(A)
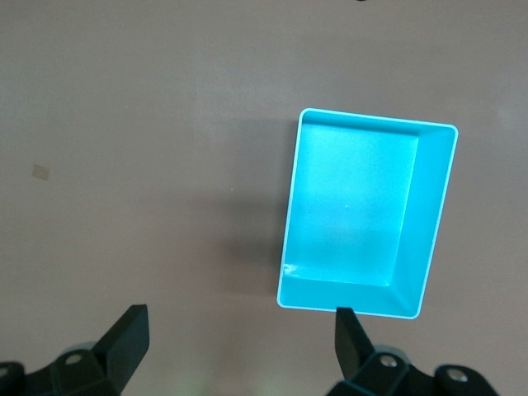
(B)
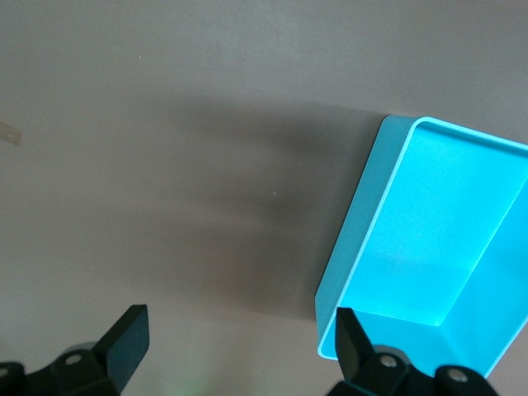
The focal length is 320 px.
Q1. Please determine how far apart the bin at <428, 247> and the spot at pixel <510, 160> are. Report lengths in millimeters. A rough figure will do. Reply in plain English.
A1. roughly 156 mm

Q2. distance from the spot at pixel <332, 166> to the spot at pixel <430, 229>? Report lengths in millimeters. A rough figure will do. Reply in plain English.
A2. They're about 175 mm apart.

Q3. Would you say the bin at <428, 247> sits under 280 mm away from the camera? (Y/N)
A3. N

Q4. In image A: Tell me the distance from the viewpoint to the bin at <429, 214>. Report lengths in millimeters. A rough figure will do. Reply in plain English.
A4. The camera is 518 mm from the bin at <429, 214>.

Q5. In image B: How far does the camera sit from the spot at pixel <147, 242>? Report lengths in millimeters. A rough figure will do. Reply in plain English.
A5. I'd estimate 466 mm.

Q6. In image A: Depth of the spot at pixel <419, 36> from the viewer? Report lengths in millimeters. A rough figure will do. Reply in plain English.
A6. The spot at pixel <419, 36> sits about 544 mm away.

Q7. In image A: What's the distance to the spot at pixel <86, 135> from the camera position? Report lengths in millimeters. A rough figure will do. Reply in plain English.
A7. It's 570 mm away.

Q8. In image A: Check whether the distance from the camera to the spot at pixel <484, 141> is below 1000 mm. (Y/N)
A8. Y

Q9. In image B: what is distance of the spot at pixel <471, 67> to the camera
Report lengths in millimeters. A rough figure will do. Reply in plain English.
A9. Looks like 381 mm.

